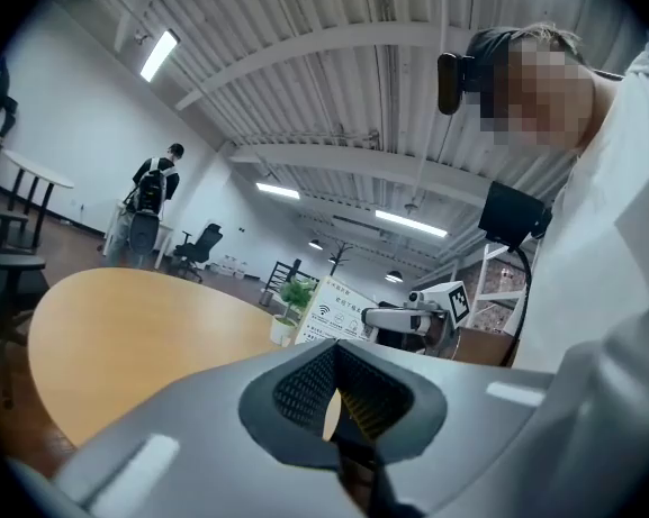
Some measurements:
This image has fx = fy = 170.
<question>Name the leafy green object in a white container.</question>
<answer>A potted plant</answer>
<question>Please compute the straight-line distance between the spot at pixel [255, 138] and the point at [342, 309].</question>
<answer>394.5 cm.</answer>
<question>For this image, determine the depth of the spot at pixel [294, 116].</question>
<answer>206.5 cm.</answer>
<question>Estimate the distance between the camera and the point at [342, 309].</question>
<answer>21.7 cm.</answer>
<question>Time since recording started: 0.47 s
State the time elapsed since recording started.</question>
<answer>0.47 s</answer>
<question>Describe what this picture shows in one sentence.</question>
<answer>A gripper's dark textured jaws are in the foreground of a room with a rounded wooden table, a potted plant, a printed sign, a person in white with a blurred face at the right, and another person wearing a backpack in the background.</answer>
